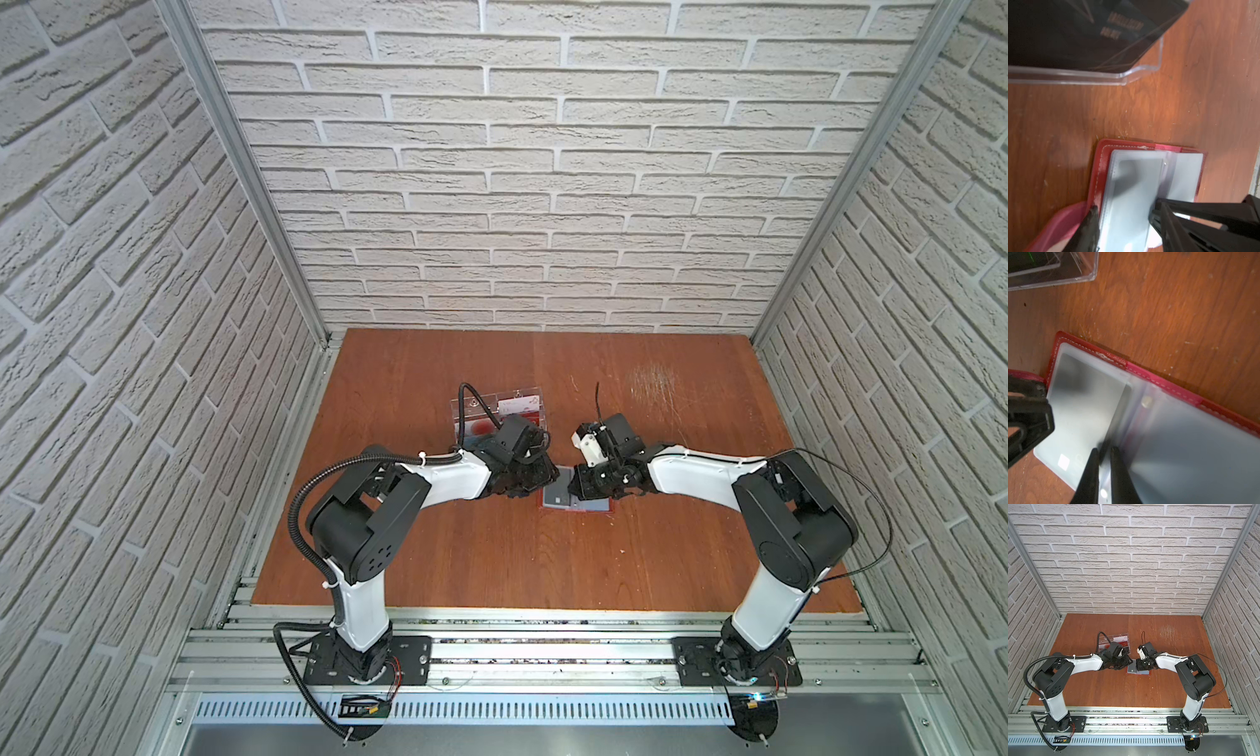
Prompt: How do point (1015, 326) and the card holder at (1162, 422) compare, which is closer to the camera?
(1) the card holder at (1162, 422)
(2) point (1015, 326)
Response: (1) the card holder at (1162, 422)

Prompt: distance from camera to point (1234, 481)?
(1) 43 millimetres
(2) 23 millimetres
(3) 79 millimetres
(4) 146 millimetres
Response: (3) 79 millimetres

Prompt: 37 millimetres: is point (1119, 291) farther than that from the camera?
(1) No
(2) Yes
Response: (2) Yes

